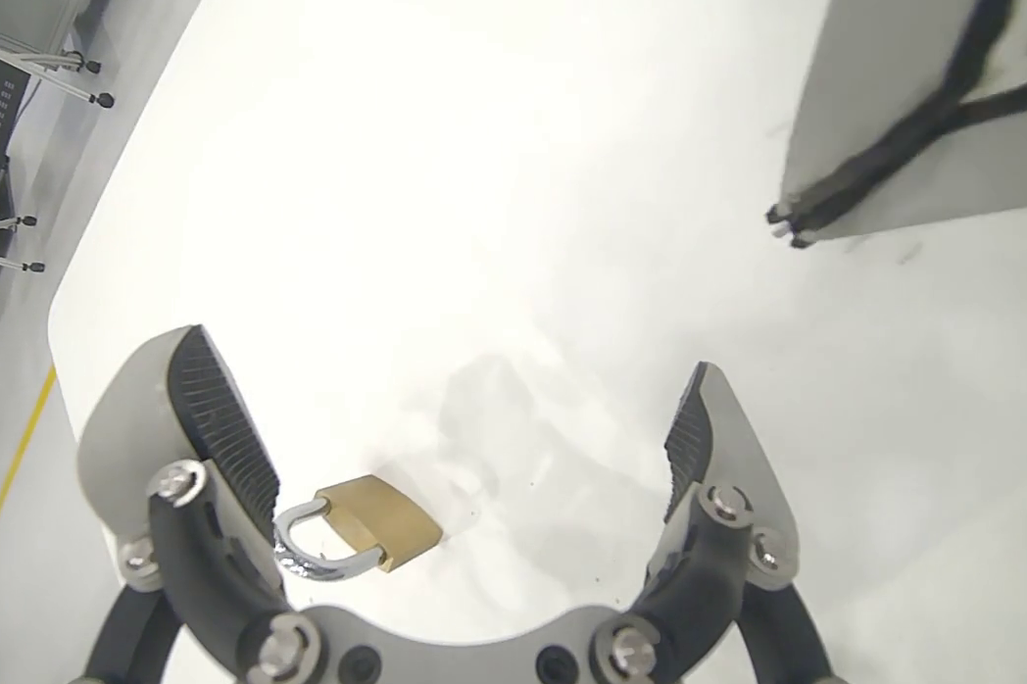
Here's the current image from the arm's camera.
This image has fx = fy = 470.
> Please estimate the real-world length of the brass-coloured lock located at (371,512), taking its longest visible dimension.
4.5 centimeters.
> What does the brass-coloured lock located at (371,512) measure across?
3.1 centimeters.
